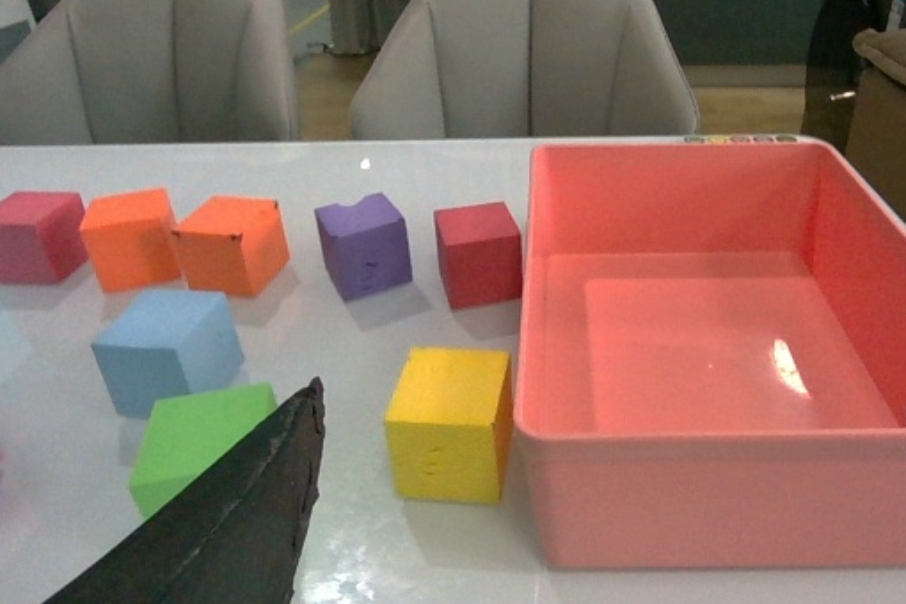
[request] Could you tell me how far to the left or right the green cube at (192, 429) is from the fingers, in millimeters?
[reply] 184 millimeters to the left
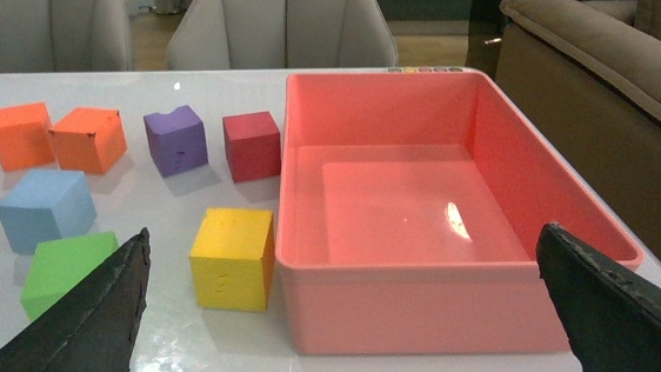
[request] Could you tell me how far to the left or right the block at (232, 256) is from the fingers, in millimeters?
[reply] 52 millimeters to the left
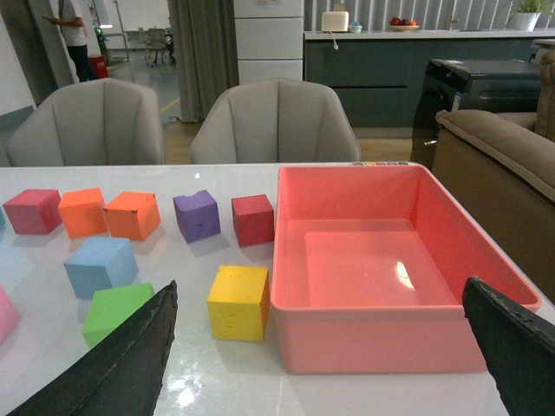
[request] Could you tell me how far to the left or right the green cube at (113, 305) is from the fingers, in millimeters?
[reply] 185 millimeters to the left
